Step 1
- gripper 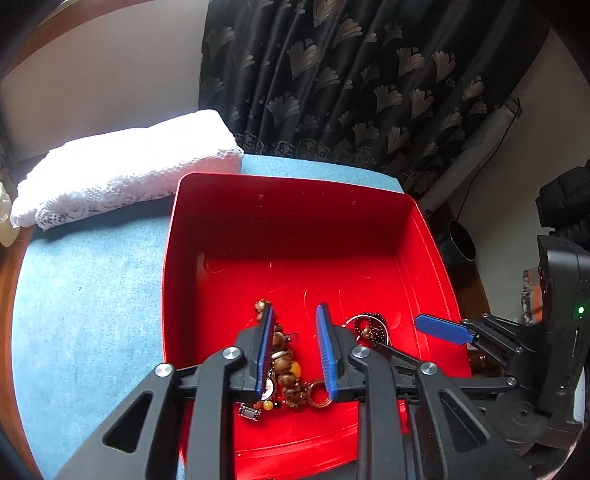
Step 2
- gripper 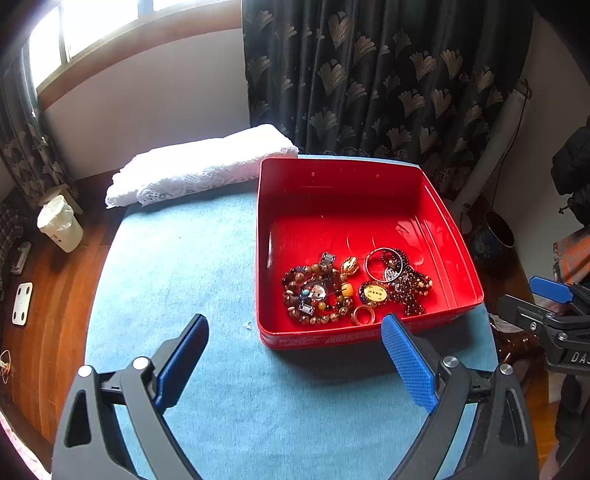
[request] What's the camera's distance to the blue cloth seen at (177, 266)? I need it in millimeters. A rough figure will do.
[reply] Roughly 265mm from the viewpoint.
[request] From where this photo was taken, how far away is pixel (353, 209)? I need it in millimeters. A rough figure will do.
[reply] I'd estimate 334mm.
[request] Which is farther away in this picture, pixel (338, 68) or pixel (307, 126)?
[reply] Pixel (307, 126) is further.
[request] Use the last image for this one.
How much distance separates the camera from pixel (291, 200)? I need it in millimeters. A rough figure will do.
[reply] Roughly 335mm from the viewpoint.
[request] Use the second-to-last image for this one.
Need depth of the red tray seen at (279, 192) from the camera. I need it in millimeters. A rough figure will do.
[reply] I'd estimate 207mm.
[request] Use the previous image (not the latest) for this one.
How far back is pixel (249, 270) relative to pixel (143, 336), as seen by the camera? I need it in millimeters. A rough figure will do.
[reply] That's about 61mm.
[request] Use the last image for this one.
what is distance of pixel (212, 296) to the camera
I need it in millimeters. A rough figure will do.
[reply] Somewhere near 247mm.
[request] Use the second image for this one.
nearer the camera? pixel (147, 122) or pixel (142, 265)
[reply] Pixel (142, 265) is nearer the lens.
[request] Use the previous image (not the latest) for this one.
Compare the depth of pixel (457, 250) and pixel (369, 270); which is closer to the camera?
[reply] Pixel (369, 270) is nearer the lens.
